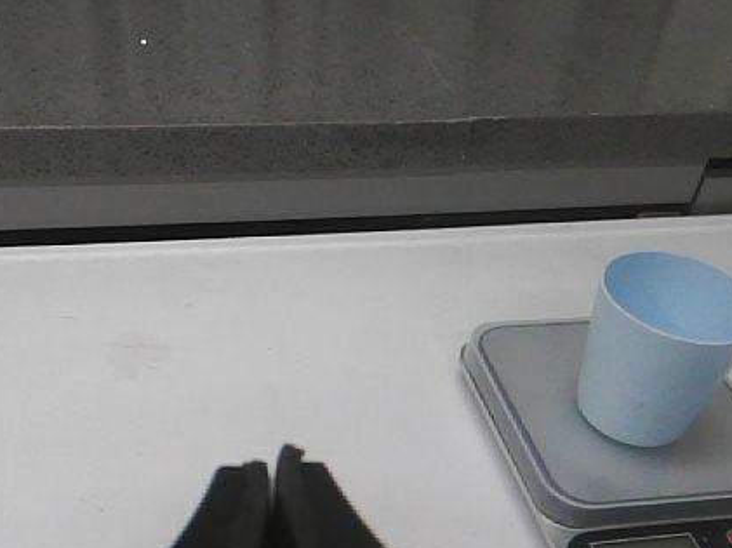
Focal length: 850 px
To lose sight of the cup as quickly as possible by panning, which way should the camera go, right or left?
left

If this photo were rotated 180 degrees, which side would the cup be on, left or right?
left

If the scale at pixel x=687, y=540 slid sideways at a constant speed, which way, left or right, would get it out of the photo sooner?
right

